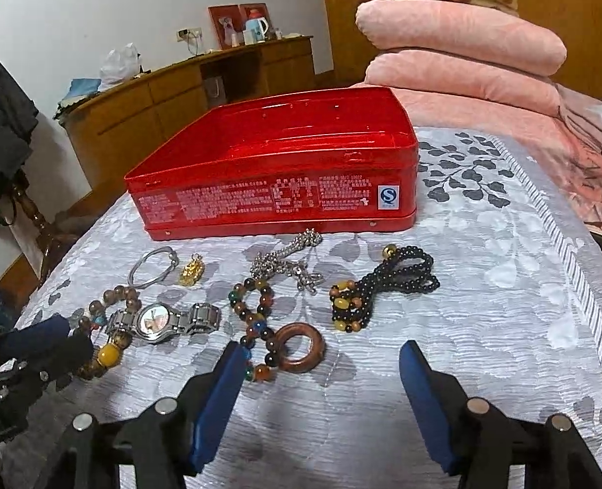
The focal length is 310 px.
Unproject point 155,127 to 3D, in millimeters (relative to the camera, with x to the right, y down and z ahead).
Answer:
(-811, -663, 1471)

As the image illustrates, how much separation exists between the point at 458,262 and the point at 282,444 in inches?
6.19

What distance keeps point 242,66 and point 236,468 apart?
8.175ft

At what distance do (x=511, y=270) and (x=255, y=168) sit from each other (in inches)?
7.53

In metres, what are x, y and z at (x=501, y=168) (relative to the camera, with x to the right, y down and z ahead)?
(0.223, -0.092, 0.282)

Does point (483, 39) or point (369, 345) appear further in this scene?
point (483, 39)

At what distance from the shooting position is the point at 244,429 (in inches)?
4.96

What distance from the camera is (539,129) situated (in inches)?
22.00

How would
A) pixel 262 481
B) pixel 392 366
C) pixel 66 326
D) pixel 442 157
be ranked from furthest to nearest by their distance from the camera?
pixel 442 157, pixel 66 326, pixel 392 366, pixel 262 481

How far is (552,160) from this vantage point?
20.32 inches

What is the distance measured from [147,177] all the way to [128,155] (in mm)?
1468

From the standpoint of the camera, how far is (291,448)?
116 mm

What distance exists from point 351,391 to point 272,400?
0.040 m

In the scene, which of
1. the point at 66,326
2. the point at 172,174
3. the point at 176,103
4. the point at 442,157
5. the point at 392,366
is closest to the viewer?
the point at 392,366

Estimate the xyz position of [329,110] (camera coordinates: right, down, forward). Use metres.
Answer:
(0.036, -0.181, 0.382)

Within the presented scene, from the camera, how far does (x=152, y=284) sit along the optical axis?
22.2cm

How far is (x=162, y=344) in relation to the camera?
175mm

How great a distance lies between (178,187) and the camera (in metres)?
0.227

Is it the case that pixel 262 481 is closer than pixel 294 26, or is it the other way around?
pixel 262 481

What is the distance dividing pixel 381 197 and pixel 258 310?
113 millimetres

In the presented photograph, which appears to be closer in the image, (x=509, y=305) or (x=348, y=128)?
(x=509, y=305)

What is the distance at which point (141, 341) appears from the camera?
17.9 centimetres

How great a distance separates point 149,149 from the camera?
148.0cm
